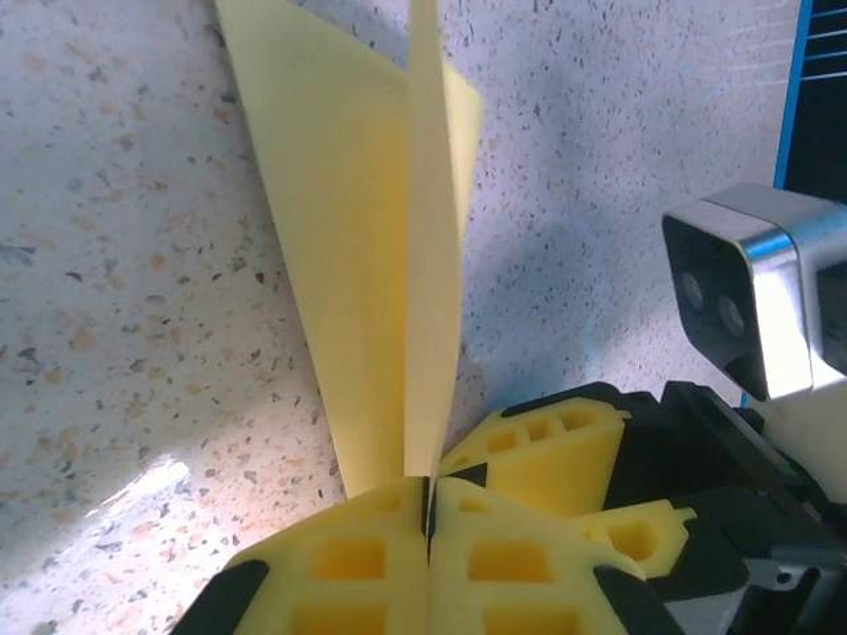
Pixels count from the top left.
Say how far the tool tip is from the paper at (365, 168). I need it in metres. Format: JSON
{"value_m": 0.075}
